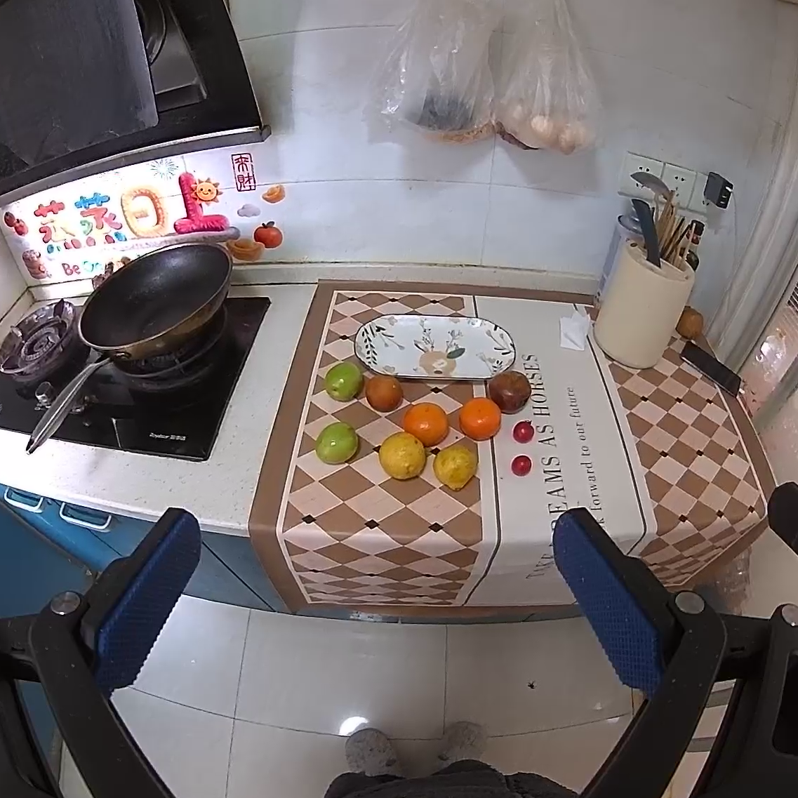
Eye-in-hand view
> If someone pokes the right side of the brown fruit at 510,387 from the camera's perspective, does it slide farther or closer with respect to the wok?
Options: farther | closer
closer
> To increase the gap between the brown fruit at 510,387 and the wok by moving only the brown fruit at 510,387, do I sweep it left or right in the image?
Options: left | right
right
